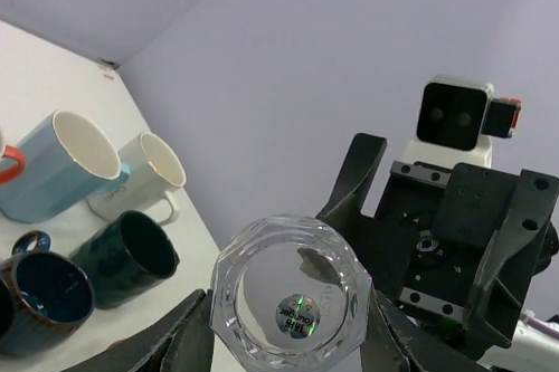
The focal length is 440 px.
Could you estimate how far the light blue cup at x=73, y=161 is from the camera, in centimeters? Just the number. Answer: 40.3
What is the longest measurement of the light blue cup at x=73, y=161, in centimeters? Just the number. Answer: 12.7
